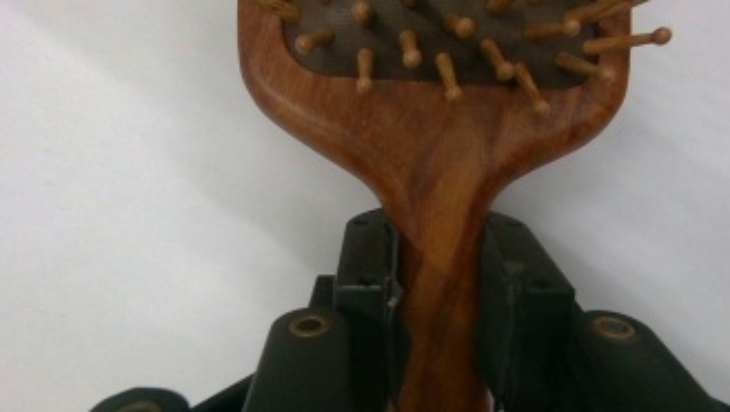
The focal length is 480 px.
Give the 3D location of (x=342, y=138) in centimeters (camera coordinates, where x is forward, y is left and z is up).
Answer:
(8.1, 0.4, 1.1)

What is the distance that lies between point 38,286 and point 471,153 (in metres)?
0.12

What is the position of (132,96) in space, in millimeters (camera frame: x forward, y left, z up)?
(148, 70, 33)

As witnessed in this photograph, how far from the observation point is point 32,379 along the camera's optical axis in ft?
0.42

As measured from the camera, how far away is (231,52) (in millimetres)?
152

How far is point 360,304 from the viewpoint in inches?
2.75

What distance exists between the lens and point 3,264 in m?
0.14

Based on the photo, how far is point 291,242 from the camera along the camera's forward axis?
0.449 feet

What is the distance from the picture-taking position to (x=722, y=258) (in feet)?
0.44

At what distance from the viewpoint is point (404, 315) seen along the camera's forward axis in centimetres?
8.2

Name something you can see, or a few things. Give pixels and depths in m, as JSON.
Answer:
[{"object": "hairbrush", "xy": [438, 127], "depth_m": 0.082}]

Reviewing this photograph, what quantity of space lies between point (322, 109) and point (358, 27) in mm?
16

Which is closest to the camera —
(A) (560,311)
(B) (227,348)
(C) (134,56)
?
(A) (560,311)

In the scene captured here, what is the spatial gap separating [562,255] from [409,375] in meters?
0.08

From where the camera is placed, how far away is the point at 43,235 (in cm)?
13.8

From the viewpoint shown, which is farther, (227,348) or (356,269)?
(227,348)

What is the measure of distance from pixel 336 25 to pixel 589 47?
0.04 metres

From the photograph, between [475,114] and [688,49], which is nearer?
[475,114]
